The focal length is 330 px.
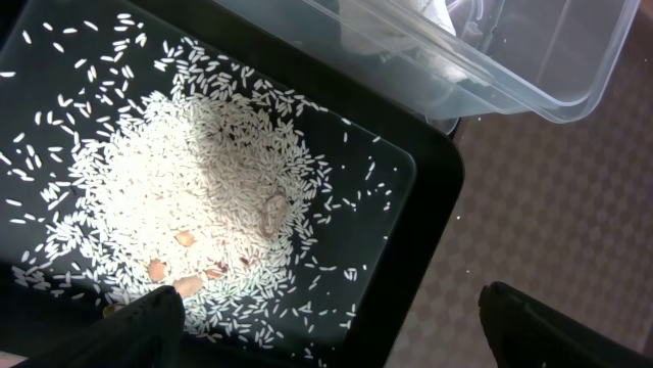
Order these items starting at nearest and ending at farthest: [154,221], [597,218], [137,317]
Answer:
[137,317] → [154,221] → [597,218]

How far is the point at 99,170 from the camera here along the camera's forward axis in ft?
0.608

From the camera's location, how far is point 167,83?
0.631 ft

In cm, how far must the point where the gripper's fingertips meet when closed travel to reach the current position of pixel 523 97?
11.9

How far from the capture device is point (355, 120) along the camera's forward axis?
22.2 centimetres

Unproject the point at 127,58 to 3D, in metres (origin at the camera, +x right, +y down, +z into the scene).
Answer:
(-0.115, -0.072, 0.186)

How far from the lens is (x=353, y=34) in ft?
0.500

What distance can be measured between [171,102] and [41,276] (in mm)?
120

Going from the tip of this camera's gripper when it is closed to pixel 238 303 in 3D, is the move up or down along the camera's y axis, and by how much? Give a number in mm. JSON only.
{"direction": "down", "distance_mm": 41}

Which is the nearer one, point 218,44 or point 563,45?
point 563,45

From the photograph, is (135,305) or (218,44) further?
(218,44)

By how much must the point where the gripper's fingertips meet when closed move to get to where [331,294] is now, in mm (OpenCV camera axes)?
(2, 42, 132)

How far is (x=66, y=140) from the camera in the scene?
0.181m

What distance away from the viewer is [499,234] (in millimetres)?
261

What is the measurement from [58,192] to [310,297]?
6.32 inches

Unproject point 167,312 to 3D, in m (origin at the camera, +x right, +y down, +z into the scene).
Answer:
(-0.043, 0.034, 0.087)

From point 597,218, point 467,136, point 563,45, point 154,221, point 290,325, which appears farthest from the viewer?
point 597,218

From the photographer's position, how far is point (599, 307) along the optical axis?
29.7 cm

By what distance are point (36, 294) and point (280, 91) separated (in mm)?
180

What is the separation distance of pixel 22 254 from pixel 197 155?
0.106 meters

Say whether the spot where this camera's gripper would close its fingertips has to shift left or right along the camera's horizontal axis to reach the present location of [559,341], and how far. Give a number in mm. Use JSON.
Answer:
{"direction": "right", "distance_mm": 47}

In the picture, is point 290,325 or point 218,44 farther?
point 290,325

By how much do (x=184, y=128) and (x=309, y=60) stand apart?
0.084 metres

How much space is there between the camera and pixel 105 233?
0.188 m

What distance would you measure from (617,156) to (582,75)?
20.2 centimetres

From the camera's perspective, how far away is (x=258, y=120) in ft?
0.680

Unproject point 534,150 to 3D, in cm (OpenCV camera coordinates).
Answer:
(16.6, -2.8, 26.6)
